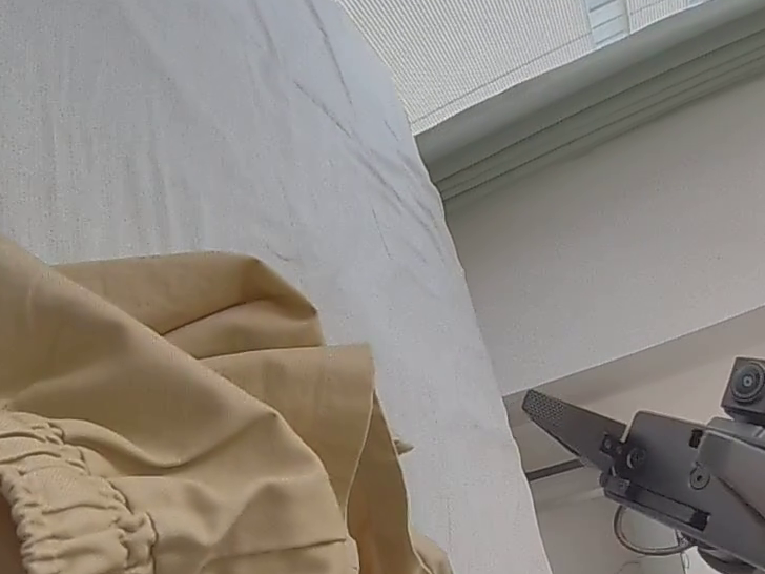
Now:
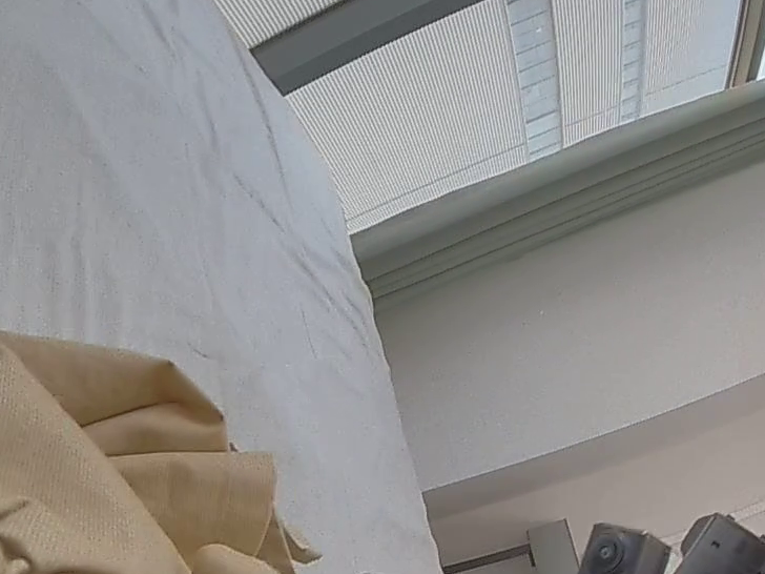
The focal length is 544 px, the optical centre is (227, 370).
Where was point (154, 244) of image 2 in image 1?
[226, 153]
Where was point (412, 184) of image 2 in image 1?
[474, 81]
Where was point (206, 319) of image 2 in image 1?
[282, 223]
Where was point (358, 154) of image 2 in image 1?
[416, 53]
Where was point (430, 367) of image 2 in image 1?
[502, 269]
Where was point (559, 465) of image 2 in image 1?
[638, 367]
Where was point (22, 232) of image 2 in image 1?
[101, 149]
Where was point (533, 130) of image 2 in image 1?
[597, 19]
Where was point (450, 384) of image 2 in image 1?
[524, 286]
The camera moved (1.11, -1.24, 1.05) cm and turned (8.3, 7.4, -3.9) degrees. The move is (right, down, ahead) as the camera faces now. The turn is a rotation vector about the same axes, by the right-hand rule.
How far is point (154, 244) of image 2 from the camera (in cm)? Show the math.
In image 1: (226, 153)
Lens distortion: too large to triangulate
Estimated depth ≈ 41.8 cm
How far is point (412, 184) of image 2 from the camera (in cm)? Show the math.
In image 1: (474, 81)
Lens distortion: too large to triangulate
Estimated depth ≈ 174.7 cm
